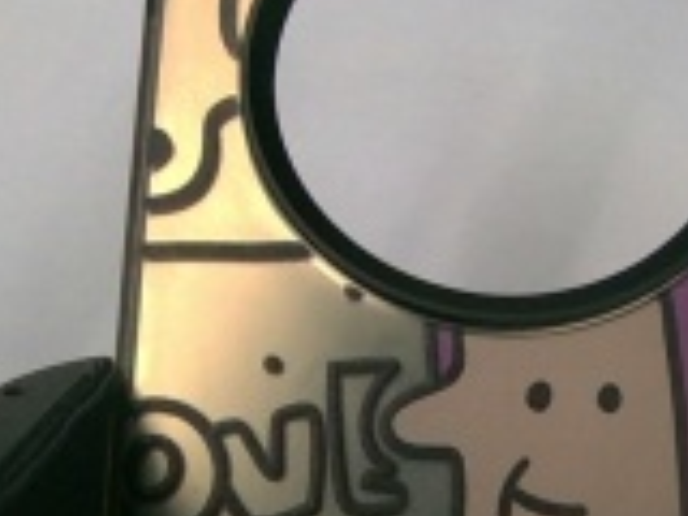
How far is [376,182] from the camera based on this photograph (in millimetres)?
218

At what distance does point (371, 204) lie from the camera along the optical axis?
0.707 ft

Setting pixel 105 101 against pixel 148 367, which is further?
pixel 105 101

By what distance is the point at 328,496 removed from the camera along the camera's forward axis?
8.3 centimetres

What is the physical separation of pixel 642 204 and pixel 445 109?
0.052m

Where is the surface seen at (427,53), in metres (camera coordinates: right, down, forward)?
(0.021, -0.049, 0.232)

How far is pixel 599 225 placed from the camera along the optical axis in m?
0.201

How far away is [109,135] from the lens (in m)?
0.240

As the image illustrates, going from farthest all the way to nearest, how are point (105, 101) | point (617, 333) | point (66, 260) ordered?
point (105, 101)
point (66, 260)
point (617, 333)

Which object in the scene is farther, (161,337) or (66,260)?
(66,260)

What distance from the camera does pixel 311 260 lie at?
0.089 meters

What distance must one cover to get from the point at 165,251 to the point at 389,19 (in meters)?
0.162

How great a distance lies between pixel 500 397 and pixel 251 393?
0.023 m

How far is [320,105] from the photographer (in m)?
0.232

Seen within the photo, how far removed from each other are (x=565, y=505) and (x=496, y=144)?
0.474 feet

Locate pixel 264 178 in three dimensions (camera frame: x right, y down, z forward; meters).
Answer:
(-0.008, -0.008, 0.093)

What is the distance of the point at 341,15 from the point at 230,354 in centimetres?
17.2

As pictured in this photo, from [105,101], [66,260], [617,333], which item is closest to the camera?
[617,333]

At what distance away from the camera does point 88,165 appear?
0.237m

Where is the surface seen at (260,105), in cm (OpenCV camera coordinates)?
(-0.8, -1.5, 9.5)

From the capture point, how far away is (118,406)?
0.288 feet

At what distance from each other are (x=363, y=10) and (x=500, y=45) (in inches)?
1.46

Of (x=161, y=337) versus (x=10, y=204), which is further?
(x=10, y=204)
